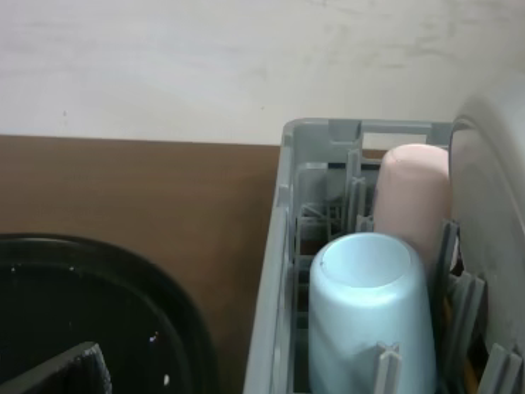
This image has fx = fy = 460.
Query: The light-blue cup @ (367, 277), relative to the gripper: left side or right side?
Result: Right
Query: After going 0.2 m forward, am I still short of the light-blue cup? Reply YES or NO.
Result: NO
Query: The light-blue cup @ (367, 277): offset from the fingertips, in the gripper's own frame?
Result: 0.020 m to the right, 0.052 m down and 0.110 m forward
